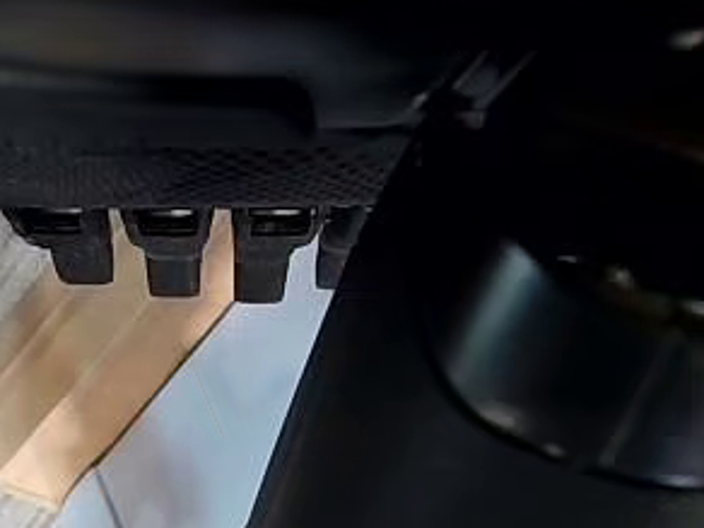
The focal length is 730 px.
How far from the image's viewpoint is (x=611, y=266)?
0.164 feet

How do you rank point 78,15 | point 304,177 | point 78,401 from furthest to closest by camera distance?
point 78,401 > point 304,177 > point 78,15

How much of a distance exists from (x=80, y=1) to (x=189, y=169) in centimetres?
3.5

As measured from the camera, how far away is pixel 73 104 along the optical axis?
55mm

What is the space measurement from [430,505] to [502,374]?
1.2 cm

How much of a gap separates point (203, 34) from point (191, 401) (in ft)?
1.592

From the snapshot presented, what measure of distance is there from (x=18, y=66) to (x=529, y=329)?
4.0 cm

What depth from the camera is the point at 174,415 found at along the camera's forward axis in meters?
0.514

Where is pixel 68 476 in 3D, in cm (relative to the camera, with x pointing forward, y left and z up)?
(53.5, 22.3, -16.9)

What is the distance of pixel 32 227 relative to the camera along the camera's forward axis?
5.77 inches

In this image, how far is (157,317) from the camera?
51.6 cm

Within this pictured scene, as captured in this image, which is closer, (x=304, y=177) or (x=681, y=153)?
(x=681, y=153)

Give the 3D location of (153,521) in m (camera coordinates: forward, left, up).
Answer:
(0.455, 0.131, -0.173)

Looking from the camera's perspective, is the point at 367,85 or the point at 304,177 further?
the point at 304,177

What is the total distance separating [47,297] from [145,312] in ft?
0.523

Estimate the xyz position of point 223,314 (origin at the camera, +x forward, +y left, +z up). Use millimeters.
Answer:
(541, 97, -40)

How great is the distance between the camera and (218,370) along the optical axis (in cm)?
51.2

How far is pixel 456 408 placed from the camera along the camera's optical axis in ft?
0.167

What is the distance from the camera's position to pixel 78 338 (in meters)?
0.545

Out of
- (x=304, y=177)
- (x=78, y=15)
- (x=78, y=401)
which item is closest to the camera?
(x=78, y=15)

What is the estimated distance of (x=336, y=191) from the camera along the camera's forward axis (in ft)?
0.281
